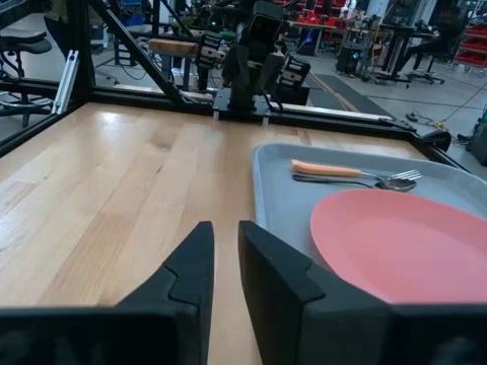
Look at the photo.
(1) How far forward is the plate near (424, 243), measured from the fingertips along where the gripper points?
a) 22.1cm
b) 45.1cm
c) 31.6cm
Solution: a)
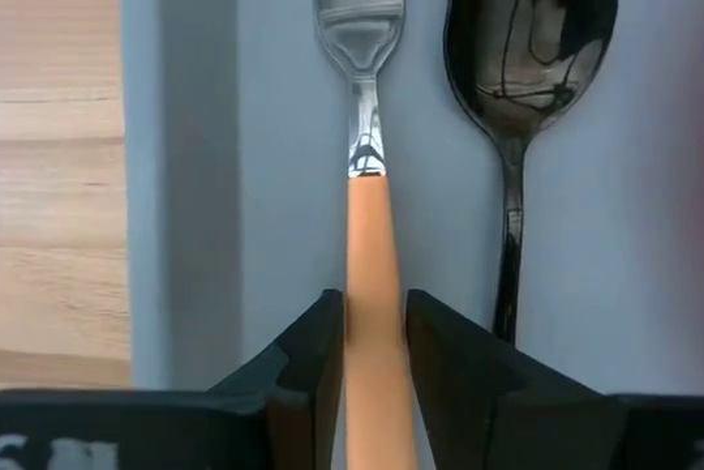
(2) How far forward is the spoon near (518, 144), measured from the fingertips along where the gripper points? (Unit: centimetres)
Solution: 1.5cm
